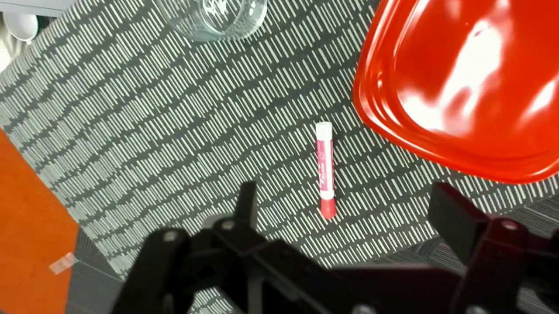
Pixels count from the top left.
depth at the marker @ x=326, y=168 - 370 millimeters
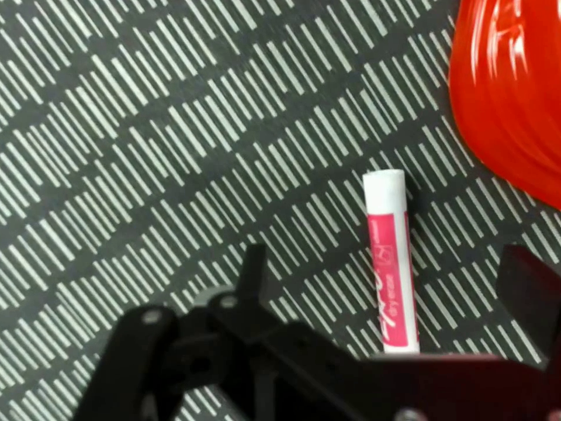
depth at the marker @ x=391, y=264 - 188 millimeters
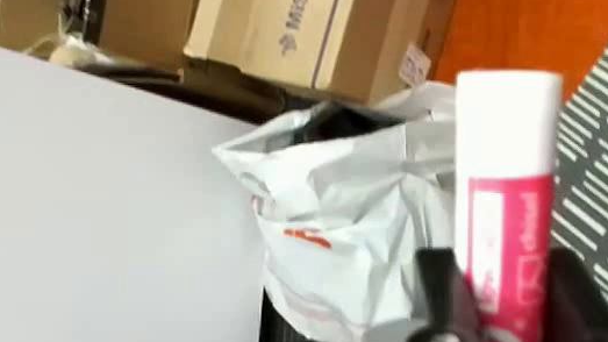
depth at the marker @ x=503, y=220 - 147 millimeters
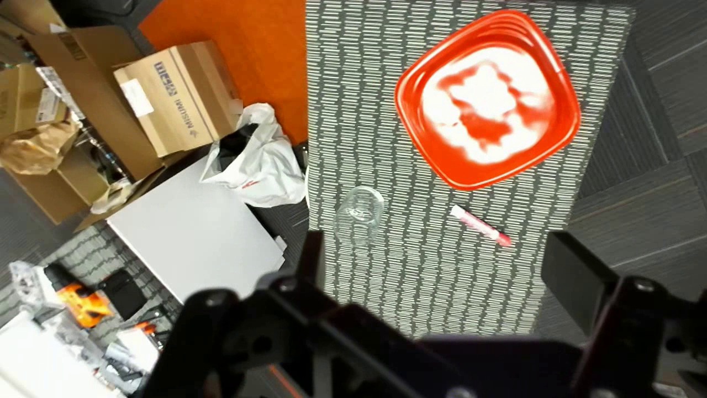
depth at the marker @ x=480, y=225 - 736 millimeters
